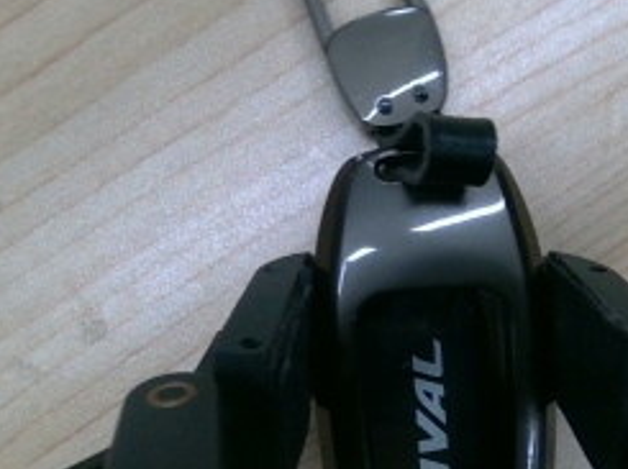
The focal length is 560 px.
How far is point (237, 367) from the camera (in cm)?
6.9
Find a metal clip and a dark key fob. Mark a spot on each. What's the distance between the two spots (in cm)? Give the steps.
Metal clip: pixel (385, 49), depth ~ 10.4 cm
Dark key fob: pixel (434, 421), depth ~ 8.5 cm
Difference across the image ~ 6.5 cm
Depth difference = 10.4 - 8.5 = 1.9 cm
Straight-line distance = sqrt(difference across the image**2 + depth difference**2) = sqrt(6.5**2 + 1.9**2) = 6.8 cm
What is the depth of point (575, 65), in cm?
10.7
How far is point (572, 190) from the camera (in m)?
0.11
